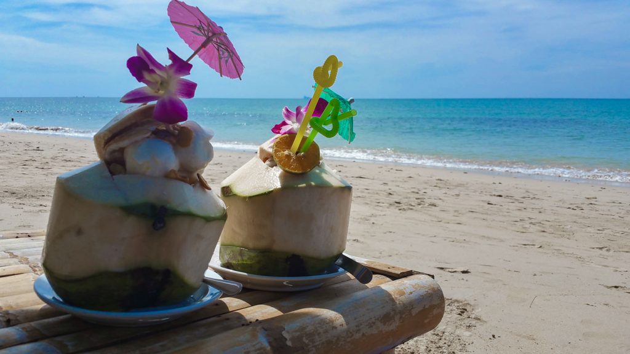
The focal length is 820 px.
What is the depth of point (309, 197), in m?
0.857
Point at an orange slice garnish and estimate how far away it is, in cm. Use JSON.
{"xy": [293, 158], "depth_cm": 86.7}
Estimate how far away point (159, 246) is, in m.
0.724
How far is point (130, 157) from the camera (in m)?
0.724
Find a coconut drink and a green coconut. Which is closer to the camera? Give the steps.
Coconut drink: pixel (289, 196), depth ≈ 85.0 cm
Green coconut: pixel (128, 238), depth ≈ 71.1 cm
Depths: 71.1 < 85.0
Closer to the camera: green coconut
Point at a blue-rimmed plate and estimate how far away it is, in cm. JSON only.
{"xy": [133, 313], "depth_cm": 73.2}
